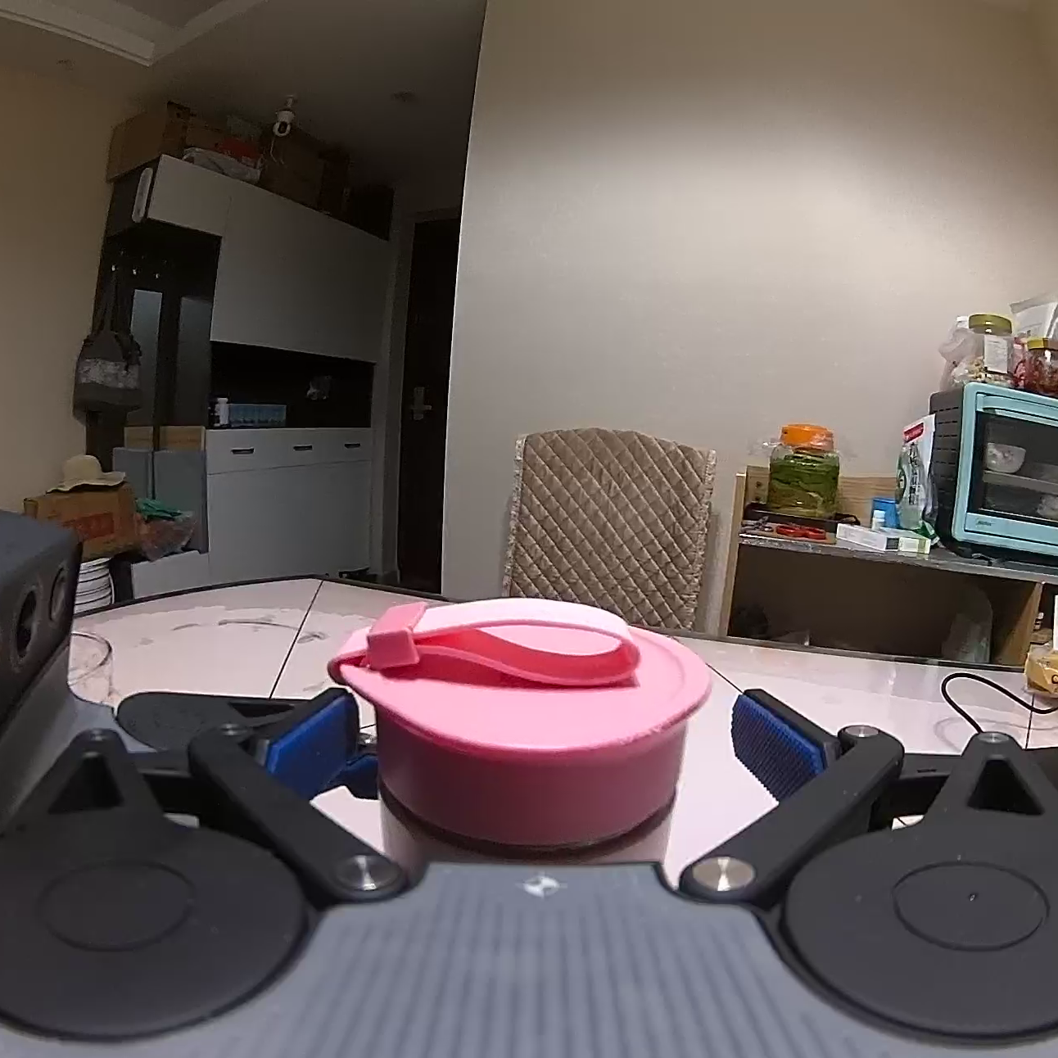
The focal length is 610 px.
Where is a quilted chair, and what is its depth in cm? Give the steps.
Position in the image: (612, 508)
Edge pixels: (510, 516), (706, 538)
Span in pixels = sqrt((706 - 510)^2 + (538 - 516)^2) = 197 px
True span: about 40.6 cm
Distance = focal length * true span / span in pixels = 610 * 40.6 / 197 = 125.7 cm
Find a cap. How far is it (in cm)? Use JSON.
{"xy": [526, 721], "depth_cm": 10.6}
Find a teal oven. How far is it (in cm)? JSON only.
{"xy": [1042, 484], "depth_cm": 82.8}
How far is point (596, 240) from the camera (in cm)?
128.4
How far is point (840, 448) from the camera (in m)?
1.18
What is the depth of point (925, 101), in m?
0.93
